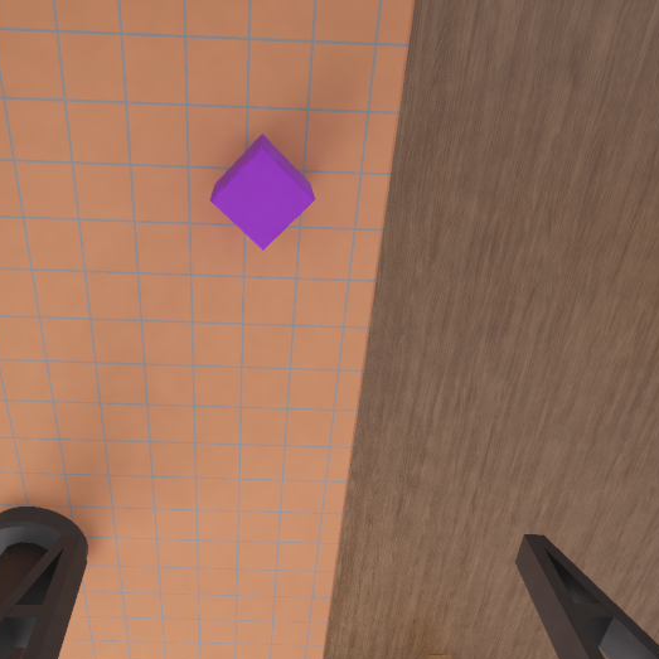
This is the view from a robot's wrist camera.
Using the camera on my hand, how far up or down is pixel (207, 59) from where I point? Roughly is fine. Say it as you would aloud.
Up: eight centimetres.
Gripper fingertips — closer to pixel (408, 22) or the cube?
The cube.
Need the left-right offset of pixel (207, 59) wrt the fingertips. Roughly is fine. Say it as you would aloud.
Left: four centimetres.
does pixel (134, 386) fall within 60 centimetres of gripper tips
(yes/no)
Yes.
Would the gripper still be short of pixel (207, 59) after advancing 44 centimetres in the direction it points? (yes/no)
No.
